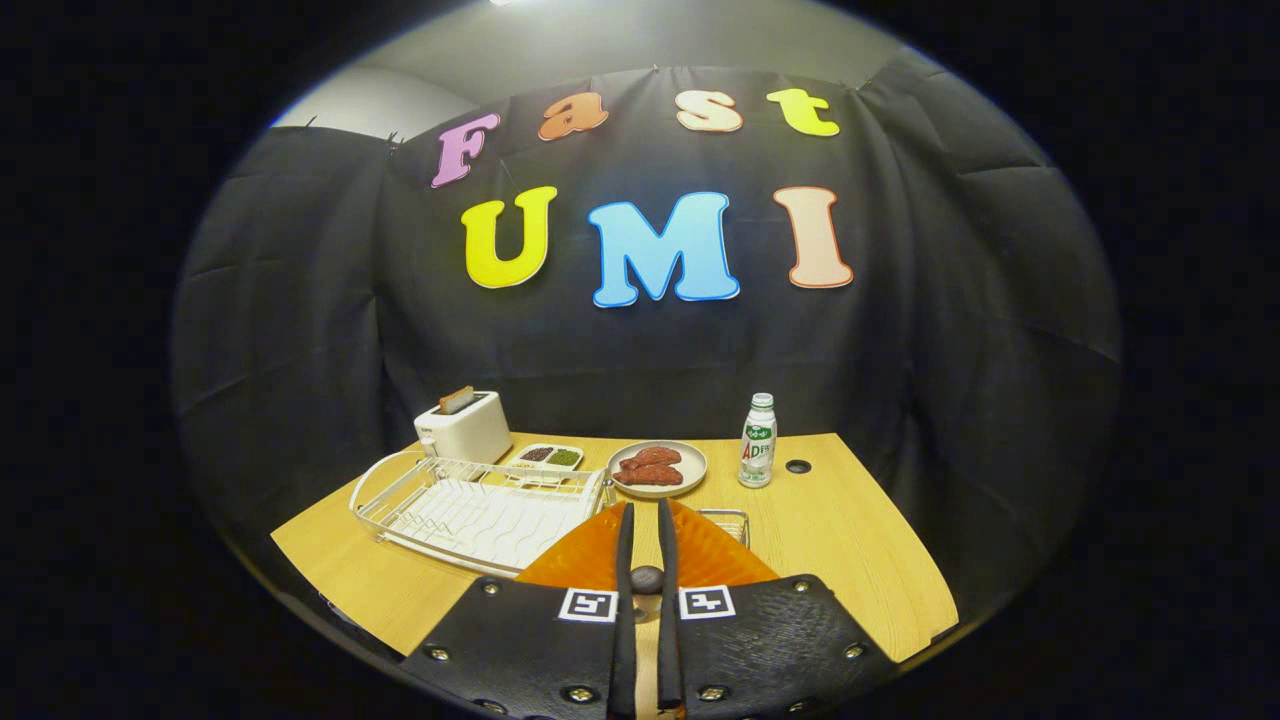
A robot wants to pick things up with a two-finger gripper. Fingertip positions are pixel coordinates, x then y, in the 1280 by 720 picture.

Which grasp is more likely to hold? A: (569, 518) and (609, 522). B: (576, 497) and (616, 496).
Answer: B

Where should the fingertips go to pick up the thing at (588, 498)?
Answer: [[576, 492], [618, 491]]

